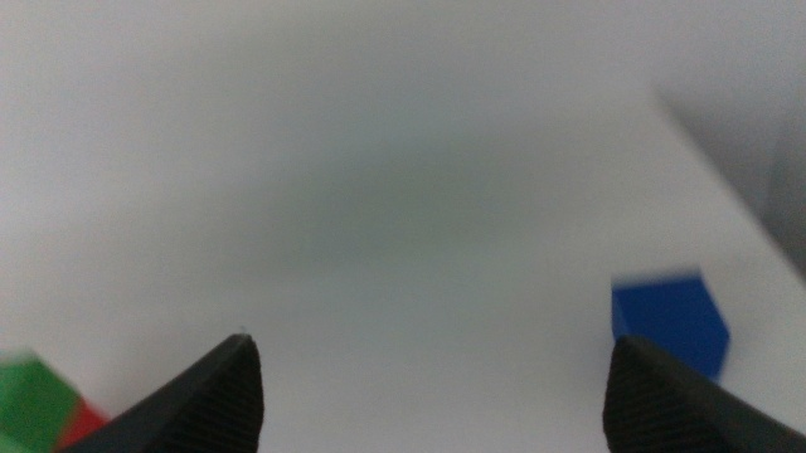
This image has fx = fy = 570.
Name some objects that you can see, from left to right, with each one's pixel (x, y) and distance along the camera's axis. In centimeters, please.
- green block: [35, 405]; 32.0 cm
- blue cube: [678, 313]; 30.3 cm

